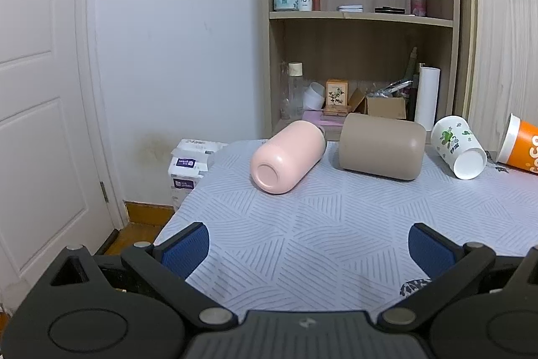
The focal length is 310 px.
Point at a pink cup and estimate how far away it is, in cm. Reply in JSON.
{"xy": [279, 165], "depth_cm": 34.0}
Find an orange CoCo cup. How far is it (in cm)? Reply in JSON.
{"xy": [528, 148], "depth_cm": 38.5}
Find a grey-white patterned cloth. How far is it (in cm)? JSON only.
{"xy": [328, 244], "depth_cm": 28.0}
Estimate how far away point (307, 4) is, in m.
0.735
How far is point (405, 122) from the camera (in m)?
0.387
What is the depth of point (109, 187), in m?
1.282
